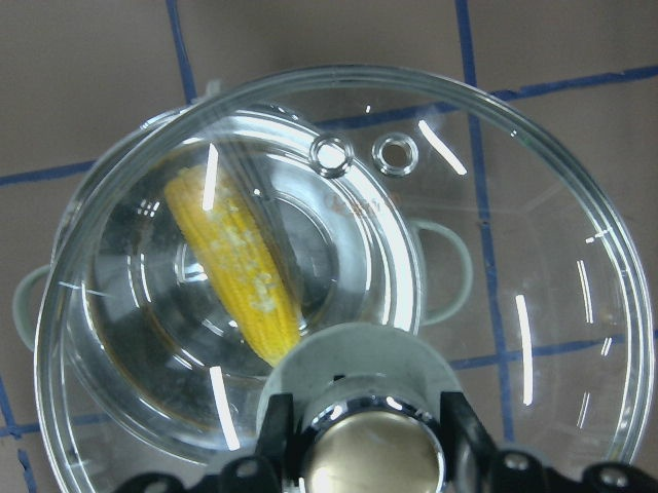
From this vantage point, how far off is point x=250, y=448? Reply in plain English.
Point x=250, y=448 sits 247 millimeters from the camera.
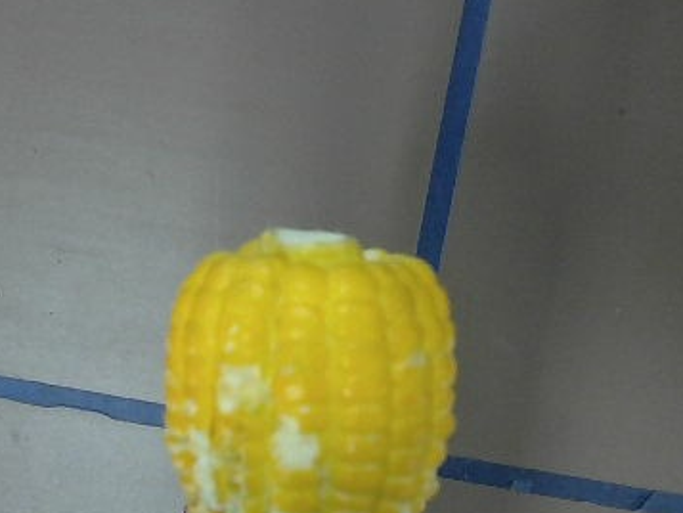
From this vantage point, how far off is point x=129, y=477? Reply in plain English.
Point x=129, y=477 sits 366 millimeters from the camera.
